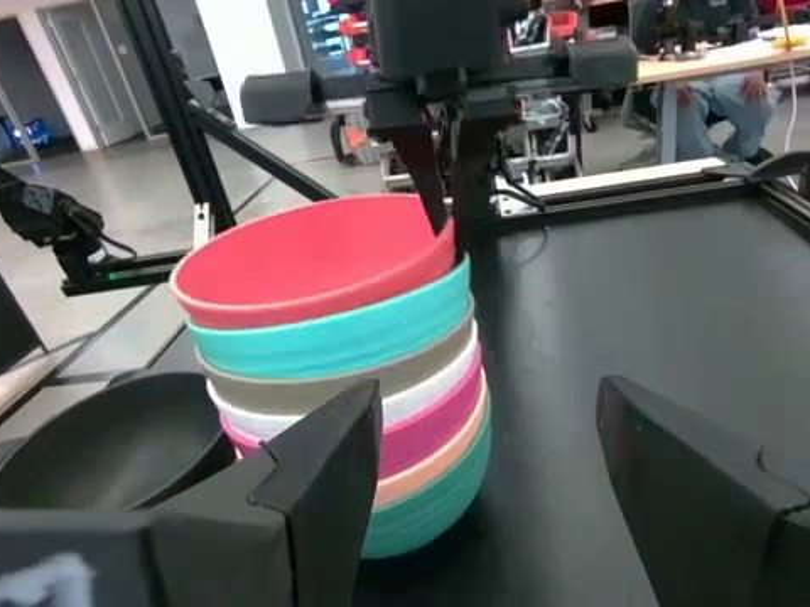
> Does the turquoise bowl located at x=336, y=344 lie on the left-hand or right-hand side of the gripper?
Left, as far as I can tell.
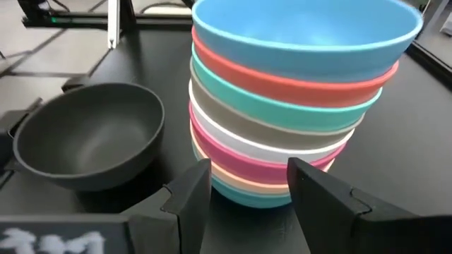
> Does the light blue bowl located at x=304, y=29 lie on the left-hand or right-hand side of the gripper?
Right, as far as I can tell.
